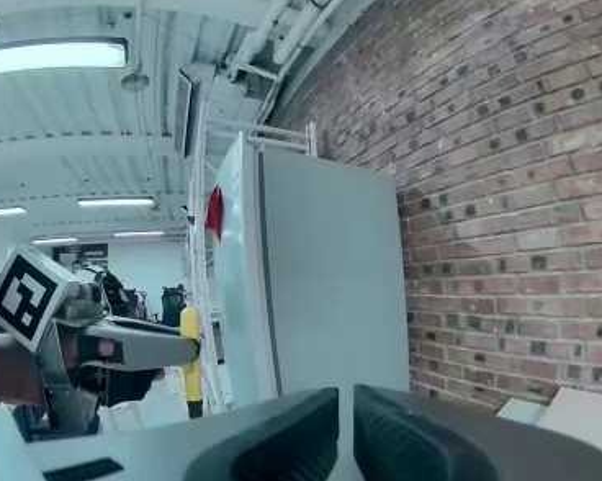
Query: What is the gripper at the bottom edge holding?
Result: Nothing
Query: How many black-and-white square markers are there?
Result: One
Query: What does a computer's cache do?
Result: A cache keeps frequently used data close at hand so it can be accessed faster.
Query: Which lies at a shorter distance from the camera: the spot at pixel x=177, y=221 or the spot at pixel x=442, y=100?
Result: spot at pixel x=442, y=100
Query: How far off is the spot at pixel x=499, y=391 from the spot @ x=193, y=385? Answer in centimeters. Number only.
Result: 80.2
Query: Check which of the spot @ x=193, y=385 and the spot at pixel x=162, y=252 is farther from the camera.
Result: spot at pixel x=162, y=252
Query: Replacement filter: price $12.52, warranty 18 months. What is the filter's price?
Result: The filter's price is $12.52.
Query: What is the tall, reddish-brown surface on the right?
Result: A brick wall
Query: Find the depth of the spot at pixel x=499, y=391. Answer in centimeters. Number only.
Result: 50.2
